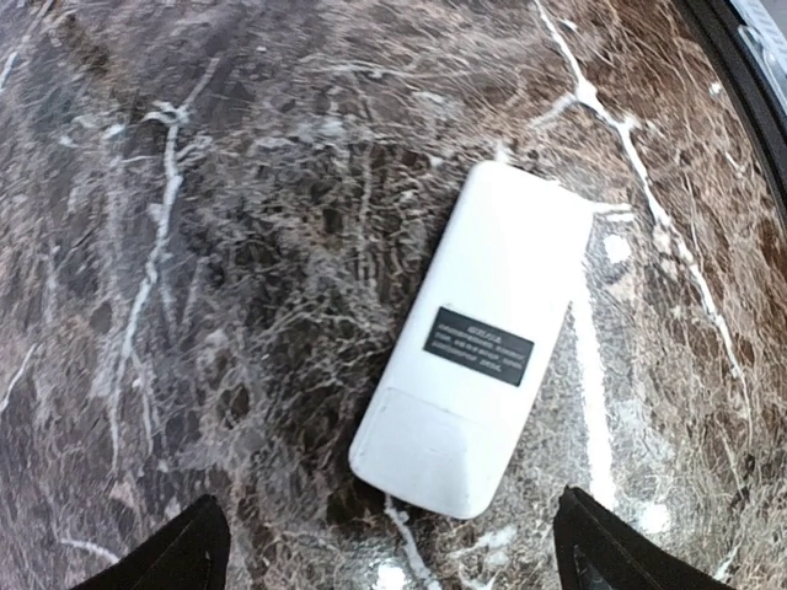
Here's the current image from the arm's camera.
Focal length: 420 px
[request] gripper aperture needed for the white remote control?
A: 3.2 cm B: 14.5 cm C: 5.3 cm D: 8.7 cm
[reply] C: 5.3 cm
